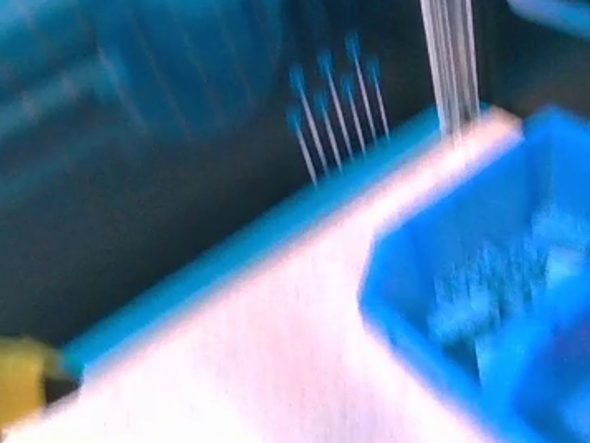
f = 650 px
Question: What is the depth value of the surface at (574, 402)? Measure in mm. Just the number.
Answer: 478

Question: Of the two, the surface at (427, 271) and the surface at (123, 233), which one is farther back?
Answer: surface at (123, 233)

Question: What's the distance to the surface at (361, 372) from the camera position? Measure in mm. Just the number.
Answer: 563

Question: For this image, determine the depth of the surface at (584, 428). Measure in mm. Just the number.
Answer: 462

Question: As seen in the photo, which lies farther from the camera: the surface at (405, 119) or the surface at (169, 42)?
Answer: surface at (405, 119)

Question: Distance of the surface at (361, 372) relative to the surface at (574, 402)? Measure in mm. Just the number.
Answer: 180

